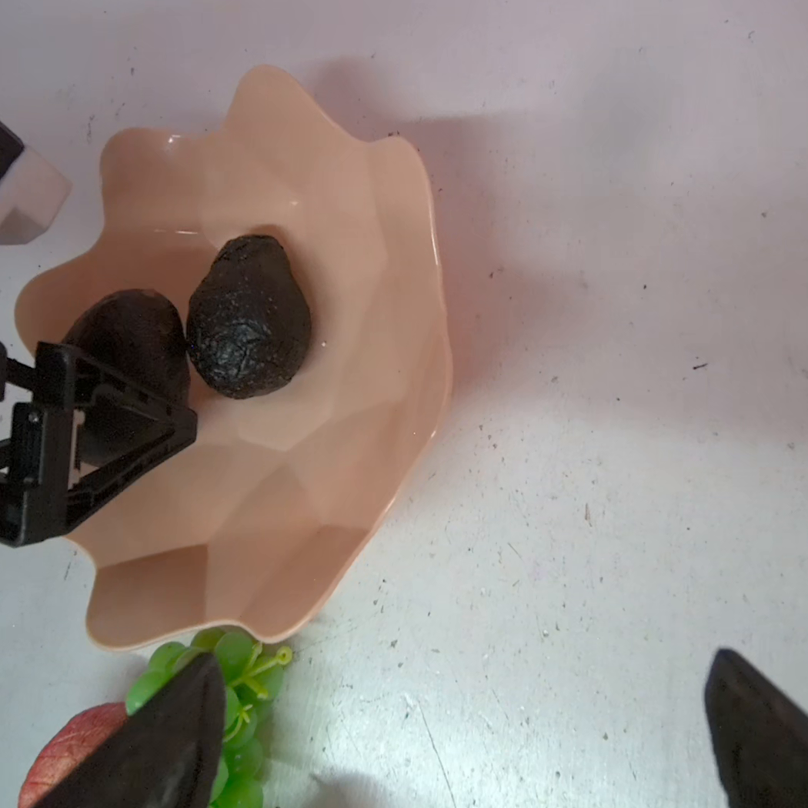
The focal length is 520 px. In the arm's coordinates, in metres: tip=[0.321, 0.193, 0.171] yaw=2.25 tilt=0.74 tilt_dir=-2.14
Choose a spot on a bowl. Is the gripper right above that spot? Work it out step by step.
Bowl: at (232, 539)
Where the gripper would land: (549, 575)
Error right in the image ≈ -0.162 m
Error up in the image ≈ 0.015 m
Image right, in the arm's axes = (cos(yaw), sin(yaw)) = (cos(2.25), sin(2.25)) = (-0.628, 0.778)
Image up, in the arm's axes = (-sin(yaw), cos(yaw)) = (-0.778, -0.628)
Move = error right × image right + error up × image up = -0.162 × (-0.628, 0.778) + 0.015 × (-0.778, -0.628) = (0.090, -0.135) m
New position = tip + move = (0.321, 0.193) + (0.090, -0.135) = (0.411, 0.058) m
Length of the move = √(0.090² + (-0.135)²) = 0.162 m
Lined up (within 0.02 m)? 0.162 ≥ 0.02, so no
